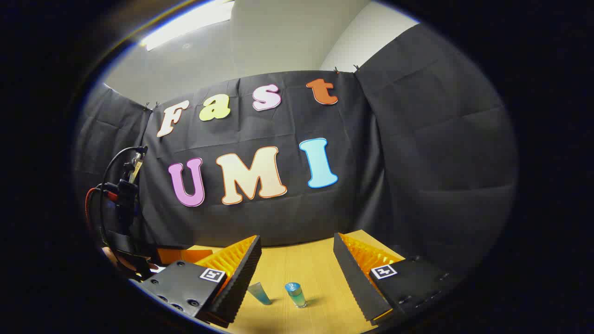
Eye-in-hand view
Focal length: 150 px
The spot at pixel column 398, row 104 — depth? Roughly is fine. Answer in a sentence.

It's 70 centimeters away.

Tell me the distance between the spot at pixel column 277, row 189 and the spot at pixel column 301, row 253. Roughly is fine. Tell me briefly.

Just about 44 centimeters.

I want to know how far the spot at pixel column 168, row 177 is from the spot at pixel column 416, row 194. Roughly is fine. Answer in a sentence.

It's about 168 centimeters.

Check whether the distance from the camera to the spot at pixel column 416, row 194 is below 40 centimeters. True or false?

False.

Find the distance between the spot at pixel column 401, row 170 and the camera. Roughly is fine. Tell me briefly.

Roughly 73 centimeters.

Which object lies further away from the lens, the spot at pixel column 277, row 189 or the spot at pixel column 301, row 253? Tell me briefly.

the spot at pixel column 277, row 189

Is it more than 190 centimeters from the camera to the spot at pixel column 204, row 94? True or false?

False.

Between the spot at pixel column 398, row 104 and the spot at pixel column 401, row 170, what's the distance? Roughly is fine. Answer in a sentence.

The distance is about 48 centimeters.

